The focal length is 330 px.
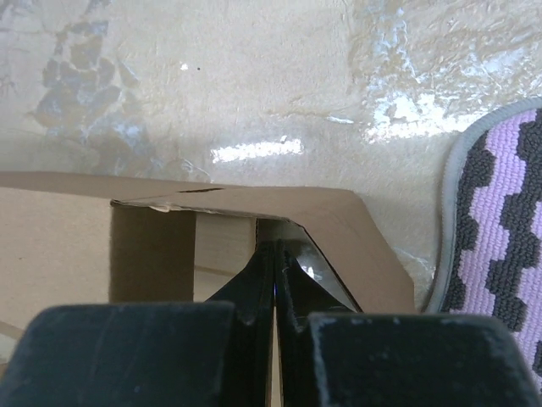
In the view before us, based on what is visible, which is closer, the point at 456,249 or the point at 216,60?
the point at 456,249

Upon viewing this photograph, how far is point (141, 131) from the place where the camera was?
20.3 cm

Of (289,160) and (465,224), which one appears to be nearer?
(465,224)

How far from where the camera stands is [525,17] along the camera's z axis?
129 mm

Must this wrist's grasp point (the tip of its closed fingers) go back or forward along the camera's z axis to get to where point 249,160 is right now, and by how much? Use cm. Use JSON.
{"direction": "forward", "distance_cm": 2.9}

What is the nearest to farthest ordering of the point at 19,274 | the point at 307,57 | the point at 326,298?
the point at 326,298, the point at 19,274, the point at 307,57

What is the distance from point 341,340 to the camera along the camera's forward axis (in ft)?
0.104

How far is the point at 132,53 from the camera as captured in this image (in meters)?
0.201

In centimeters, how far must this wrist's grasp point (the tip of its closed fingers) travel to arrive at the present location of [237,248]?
3.8

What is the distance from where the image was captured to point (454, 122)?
141 millimetres

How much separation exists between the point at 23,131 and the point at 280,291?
0.258 meters

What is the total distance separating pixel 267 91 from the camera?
0.561 ft

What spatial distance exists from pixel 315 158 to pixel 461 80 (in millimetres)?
71

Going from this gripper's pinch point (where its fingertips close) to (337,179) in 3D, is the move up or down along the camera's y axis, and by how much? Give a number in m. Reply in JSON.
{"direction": "up", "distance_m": 0.032}

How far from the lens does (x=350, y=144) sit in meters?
0.158

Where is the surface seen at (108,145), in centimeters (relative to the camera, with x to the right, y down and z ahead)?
(-10.9, -4.1, 21.4)

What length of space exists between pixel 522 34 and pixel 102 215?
16.7 centimetres

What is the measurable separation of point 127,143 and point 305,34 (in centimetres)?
12.6

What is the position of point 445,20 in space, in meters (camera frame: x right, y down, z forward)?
(0.071, -0.079, 0.139)

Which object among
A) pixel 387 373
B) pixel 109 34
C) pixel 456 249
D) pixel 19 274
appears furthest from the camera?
pixel 109 34

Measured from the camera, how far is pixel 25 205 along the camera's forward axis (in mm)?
108

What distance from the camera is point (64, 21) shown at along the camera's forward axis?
0.220 m

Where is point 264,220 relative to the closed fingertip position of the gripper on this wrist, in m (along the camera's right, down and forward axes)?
(-0.005, -0.012, 0.025)

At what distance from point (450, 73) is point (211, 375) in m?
0.153

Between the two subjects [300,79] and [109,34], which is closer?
[300,79]

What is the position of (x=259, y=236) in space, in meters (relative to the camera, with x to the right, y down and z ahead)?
(-0.010, 0.015, 0.176)

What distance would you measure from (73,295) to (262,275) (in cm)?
5.9
